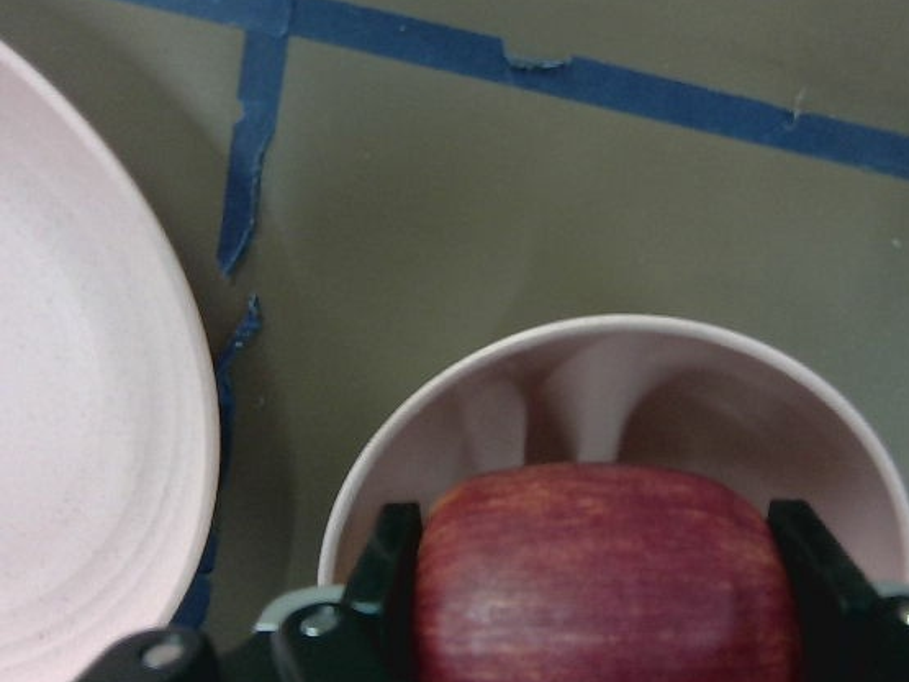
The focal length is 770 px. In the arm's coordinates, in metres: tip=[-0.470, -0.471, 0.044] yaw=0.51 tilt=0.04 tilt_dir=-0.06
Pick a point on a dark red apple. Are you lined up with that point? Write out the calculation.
Dark red apple: at (598, 595)
Where the gripper would land: (592, 542)
Gap right in the image ≈ -0.003 m
Gap up in the image ≈ 0.012 m (measured in the arm's xy plane; from this camera angle, the point appears below the landing spot)
Image right, in the arm's axes = (cos(yaw), sin(yaw)) = (cos(0.51), sin(0.51)) = (0.873, 0.488)
Image up, in the arm's axes = (-sin(yaw), cos(yaw)) = (-0.488, 0.873)
Move = gap right × image right + gap up × image up = -0.003 × (0.873, 0.488) + 0.012 × (-0.488, 0.873) = (-0.008, 0.009) m
Goal = tip + move = (-0.470, -0.471) + (-0.008, 0.009) = (-0.478, -0.462) m
Distance to move = √((-0.008)² + 0.009²) = 0.012 m
Lined up (within 0.02 m)? 0.012 < 0.02, so yes
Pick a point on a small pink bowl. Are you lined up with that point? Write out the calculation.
Small pink bowl: at (688, 377)
Where the gripper would land: (592, 542)
Gap right in the image ≈ 0.026 m
Gap up in the image ≈ 0.027 m
Image right, in the arm's axes = (cos(yaw), sin(yaw)) = (cos(0.51), sin(0.51)) = (0.873, 0.488)
Image up, in the arm's axes = (-sin(yaw), cos(yaw)) = (-0.488, 0.873)
Move = gap right × image right + gap up × image up = 0.026 × (0.873, 0.488) + 0.027 × (-0.488, 0.873) = (0.010, 0.036) m
Goal = tip + move = (-0.470, -0.471) + (0.010, 0.036) = (-0.460, -0.435) m
Distance to move = √(0.010² + 0.036²) = 0.037 m
Lined up (within 0.02 m)? 0.037 ≥ 0.02, so no
